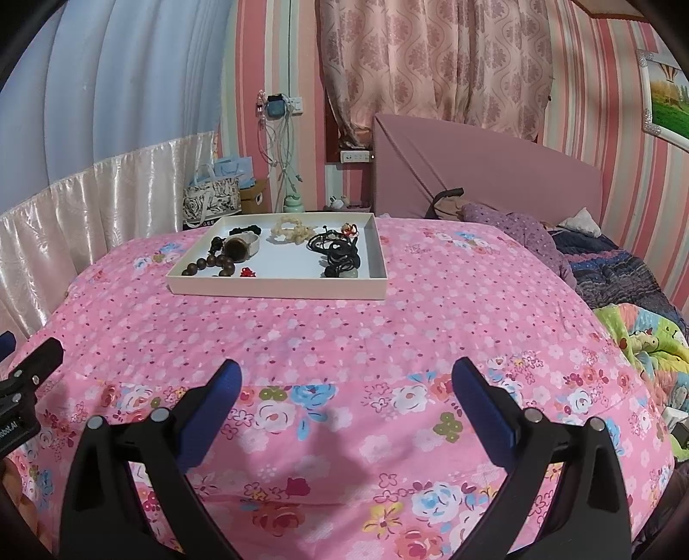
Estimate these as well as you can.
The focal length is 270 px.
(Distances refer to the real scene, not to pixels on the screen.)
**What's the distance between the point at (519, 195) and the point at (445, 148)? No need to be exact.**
Somewhere around 572 millimetres.

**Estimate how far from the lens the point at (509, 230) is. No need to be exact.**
Close to 941 millimetres.

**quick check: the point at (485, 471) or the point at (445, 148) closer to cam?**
It looks like the point at (485, 471) is nearer.

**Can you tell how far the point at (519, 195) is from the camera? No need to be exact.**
Around 1271 millimetres.

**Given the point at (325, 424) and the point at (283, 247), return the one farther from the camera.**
The more distant is the point at (283, 247).

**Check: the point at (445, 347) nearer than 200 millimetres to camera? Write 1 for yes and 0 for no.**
0

